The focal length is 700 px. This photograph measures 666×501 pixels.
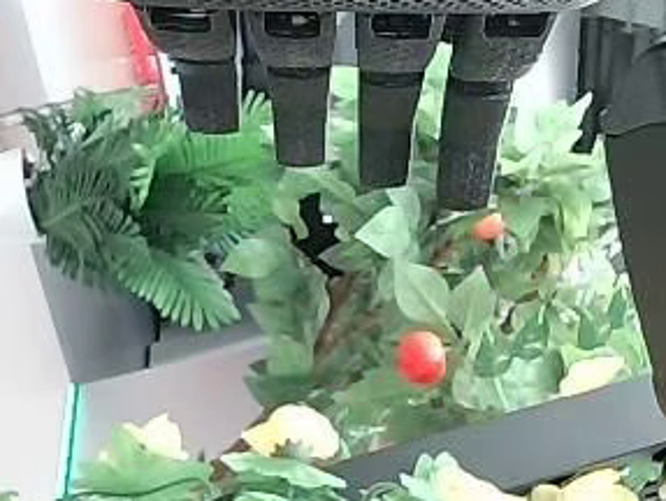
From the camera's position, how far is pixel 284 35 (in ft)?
0.453

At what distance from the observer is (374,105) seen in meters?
0.161

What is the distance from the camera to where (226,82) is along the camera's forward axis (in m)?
0.155

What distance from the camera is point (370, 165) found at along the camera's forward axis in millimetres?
180

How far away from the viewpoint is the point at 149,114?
1476 mm

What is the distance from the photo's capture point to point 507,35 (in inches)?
4.88

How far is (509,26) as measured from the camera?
0.399ft

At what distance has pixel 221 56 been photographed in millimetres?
146
